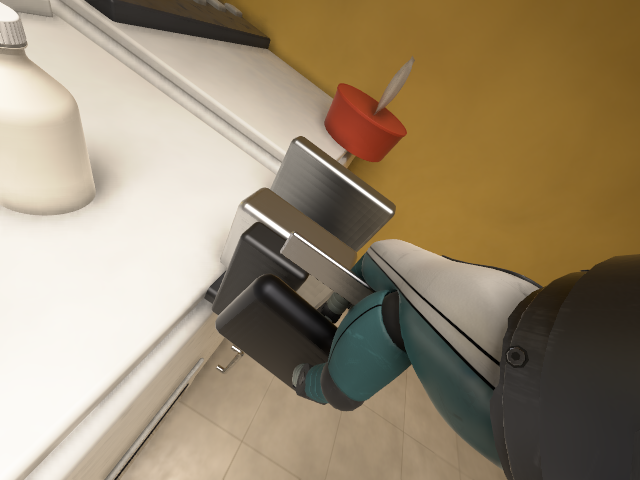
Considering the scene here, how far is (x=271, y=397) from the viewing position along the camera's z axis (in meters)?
1.214

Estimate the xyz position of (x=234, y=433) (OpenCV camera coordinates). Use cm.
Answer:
(-39.4, 89.1, 105.7)

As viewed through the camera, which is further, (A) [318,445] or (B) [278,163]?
(A) [318,445]

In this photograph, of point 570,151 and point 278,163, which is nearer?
point 278,163

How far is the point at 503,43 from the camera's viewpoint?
881mm

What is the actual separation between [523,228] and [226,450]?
5.887ft

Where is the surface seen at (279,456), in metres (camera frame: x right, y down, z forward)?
(-0.191, 1.022, 1.083)

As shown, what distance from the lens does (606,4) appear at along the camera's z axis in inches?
29.81

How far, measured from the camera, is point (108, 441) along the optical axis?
26.1cm

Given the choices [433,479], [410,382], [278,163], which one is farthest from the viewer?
[410,382]

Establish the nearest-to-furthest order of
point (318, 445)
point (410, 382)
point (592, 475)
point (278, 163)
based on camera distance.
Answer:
point (592, 475), point (278, 163), point (318, 445), point (410, 382)

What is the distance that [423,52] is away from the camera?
0.972 m

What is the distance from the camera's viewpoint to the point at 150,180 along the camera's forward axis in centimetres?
36.9

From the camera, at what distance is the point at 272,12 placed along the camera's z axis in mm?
1076

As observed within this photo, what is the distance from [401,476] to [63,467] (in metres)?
1.699

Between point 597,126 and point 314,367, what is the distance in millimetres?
1459

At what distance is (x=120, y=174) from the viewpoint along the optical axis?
0.350 meters

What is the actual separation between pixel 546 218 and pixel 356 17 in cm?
130.4

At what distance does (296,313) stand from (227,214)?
308 millimetres

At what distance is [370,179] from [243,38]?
884 mm

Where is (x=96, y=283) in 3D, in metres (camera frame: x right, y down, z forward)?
(-0.246, 0.048, 0.253)

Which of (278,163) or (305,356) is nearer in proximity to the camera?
(305,356)

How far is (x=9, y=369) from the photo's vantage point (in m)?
0.190
